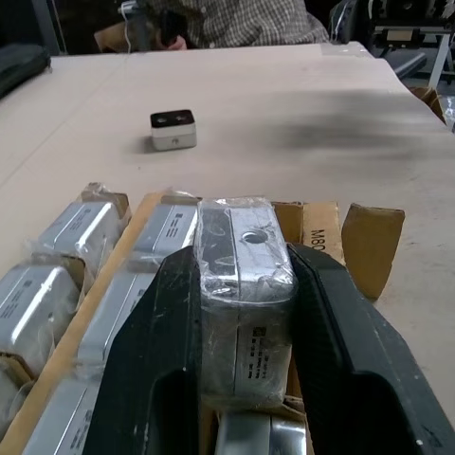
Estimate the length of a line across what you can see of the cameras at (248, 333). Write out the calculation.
True size ≈ 5.9 cm
Endpoints: (240, 198), (253, 406)
Apparent size = √((253 - 240)² + (406 - 198)²) = 208 px
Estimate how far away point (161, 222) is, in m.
0.17
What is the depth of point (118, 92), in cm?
49.7
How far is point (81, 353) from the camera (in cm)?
12.0
